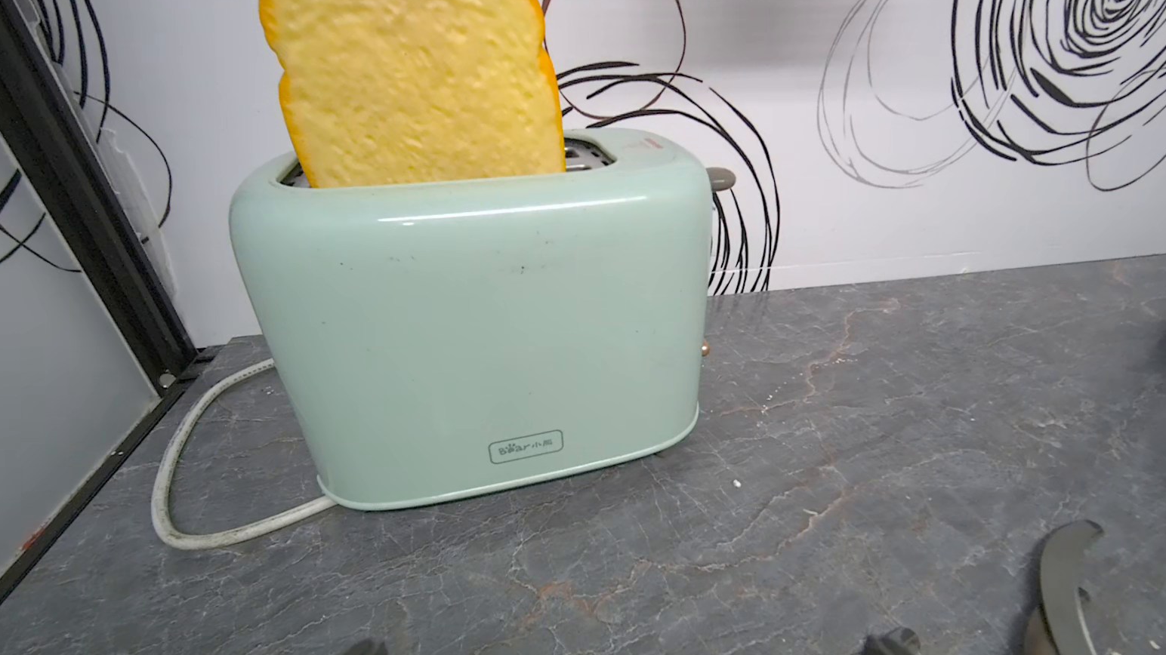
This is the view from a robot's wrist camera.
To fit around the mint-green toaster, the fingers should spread 14.6 cm.
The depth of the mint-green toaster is 22.6 cm.
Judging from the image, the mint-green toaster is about 20.7 cm long.
